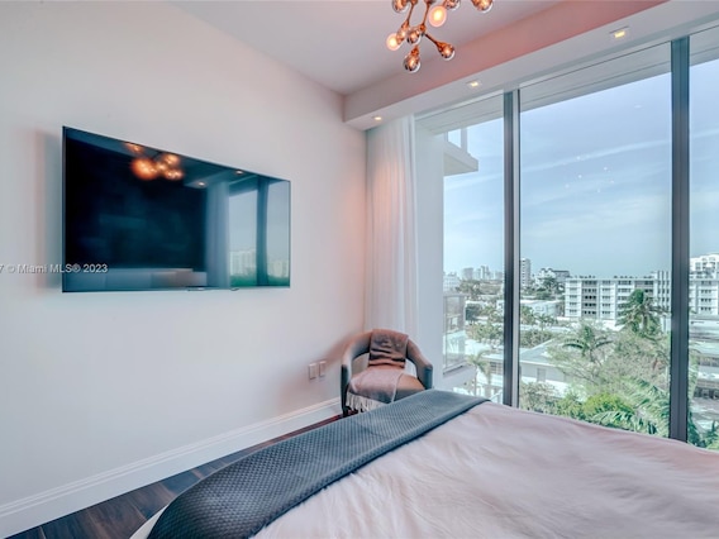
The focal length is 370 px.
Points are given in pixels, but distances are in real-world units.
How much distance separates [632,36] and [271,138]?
2367 mm

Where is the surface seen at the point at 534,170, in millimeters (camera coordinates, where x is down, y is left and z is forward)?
(-777, -1367, 2922)

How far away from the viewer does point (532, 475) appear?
1176 mm

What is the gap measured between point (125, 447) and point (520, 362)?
9.04ft

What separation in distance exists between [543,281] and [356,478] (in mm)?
2310

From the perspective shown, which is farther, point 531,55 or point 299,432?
point 299,432

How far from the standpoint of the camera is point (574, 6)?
2188 mm

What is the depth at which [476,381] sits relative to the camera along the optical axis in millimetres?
3192

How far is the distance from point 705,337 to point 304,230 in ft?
9.09

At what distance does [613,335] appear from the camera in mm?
2616

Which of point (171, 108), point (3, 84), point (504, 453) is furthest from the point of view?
point (171, 108)

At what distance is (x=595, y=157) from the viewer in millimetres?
2690

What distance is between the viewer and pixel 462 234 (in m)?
3.33

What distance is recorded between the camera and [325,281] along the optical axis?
3232 mm

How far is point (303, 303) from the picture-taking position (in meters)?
3.04

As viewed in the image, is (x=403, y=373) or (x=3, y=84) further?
(x=403, y=373)

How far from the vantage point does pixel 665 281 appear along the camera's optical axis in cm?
242

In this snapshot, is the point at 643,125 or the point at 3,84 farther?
the point at 643,125

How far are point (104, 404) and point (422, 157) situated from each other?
3.11 m

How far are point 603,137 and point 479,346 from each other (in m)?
1.82

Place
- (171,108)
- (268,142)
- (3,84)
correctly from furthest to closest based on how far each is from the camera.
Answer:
1. (268,142)
2. (171,108)
3. (3,84)

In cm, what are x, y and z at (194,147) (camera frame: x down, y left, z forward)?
(-79, 107, 236)

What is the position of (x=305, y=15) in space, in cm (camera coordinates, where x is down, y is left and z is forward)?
(-162, 35, 235)
